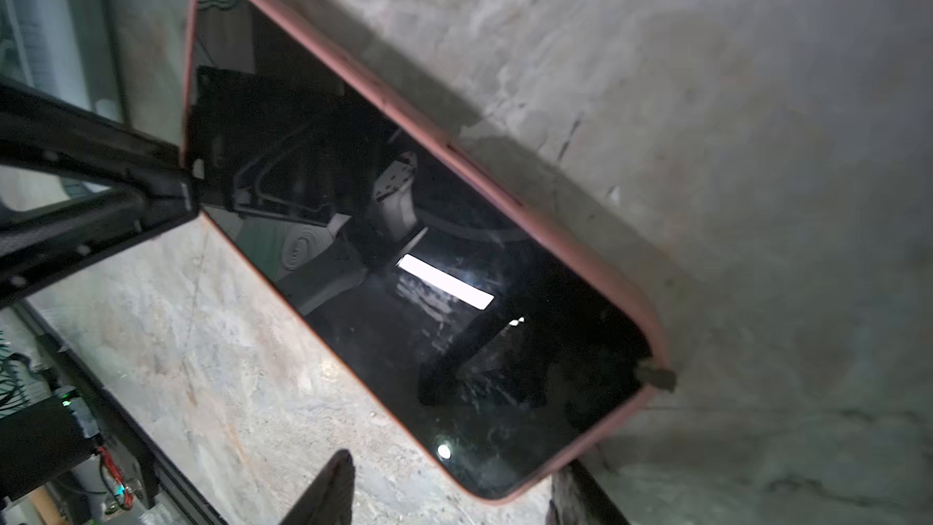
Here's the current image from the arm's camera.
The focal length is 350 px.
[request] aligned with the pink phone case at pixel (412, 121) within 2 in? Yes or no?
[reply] No.
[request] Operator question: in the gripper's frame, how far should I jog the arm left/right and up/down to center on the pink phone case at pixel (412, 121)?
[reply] Left: 0.3 in, up: 3.1 in.
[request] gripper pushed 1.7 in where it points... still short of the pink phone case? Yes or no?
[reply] No.
